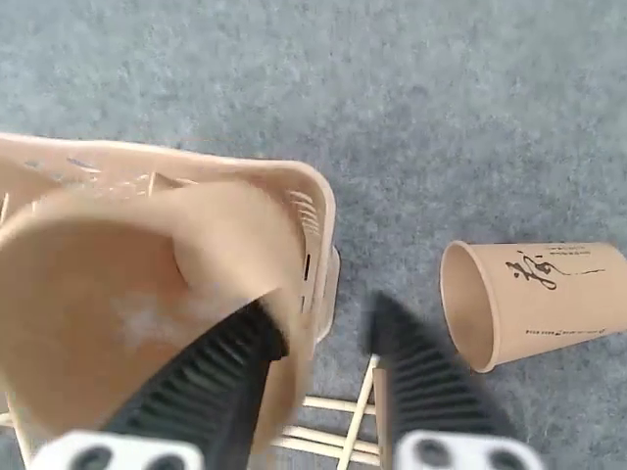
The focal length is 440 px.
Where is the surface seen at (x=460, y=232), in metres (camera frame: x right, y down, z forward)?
(0.093, -0.002, 0.298)

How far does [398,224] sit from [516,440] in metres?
0.23

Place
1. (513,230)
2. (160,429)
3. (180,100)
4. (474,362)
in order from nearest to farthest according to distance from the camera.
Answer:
(160,429) < (474,362) < (513,230) < (180,100)

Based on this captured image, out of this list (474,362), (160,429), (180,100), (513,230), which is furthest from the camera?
(180,100)

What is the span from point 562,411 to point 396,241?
0.476ft

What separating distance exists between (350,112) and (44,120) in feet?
0.79

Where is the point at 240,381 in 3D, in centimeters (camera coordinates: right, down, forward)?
(-1.8, 3.1, 9.5)

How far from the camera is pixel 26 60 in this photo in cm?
36.6

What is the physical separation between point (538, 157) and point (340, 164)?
13.6 cm

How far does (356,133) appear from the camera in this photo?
0.32 m

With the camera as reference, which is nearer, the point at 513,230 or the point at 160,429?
the point at 160,429

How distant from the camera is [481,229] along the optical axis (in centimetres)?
29.7

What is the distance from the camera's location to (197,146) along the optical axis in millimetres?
334

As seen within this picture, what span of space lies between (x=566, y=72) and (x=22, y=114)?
41.7 cm

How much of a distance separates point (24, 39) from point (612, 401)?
51.5 cm

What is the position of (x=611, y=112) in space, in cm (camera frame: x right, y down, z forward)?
(20.1, -8.6, 30.9)

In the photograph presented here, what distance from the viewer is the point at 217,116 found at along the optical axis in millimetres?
336

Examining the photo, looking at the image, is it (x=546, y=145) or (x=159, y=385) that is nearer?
(x=159, y=385)

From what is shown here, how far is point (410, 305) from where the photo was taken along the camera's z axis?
29.1 cm

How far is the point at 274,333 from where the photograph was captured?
0.388 feet

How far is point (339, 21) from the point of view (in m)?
0.34

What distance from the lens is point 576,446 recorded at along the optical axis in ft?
0.88

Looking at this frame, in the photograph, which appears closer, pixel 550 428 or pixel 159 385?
pixel 159 385
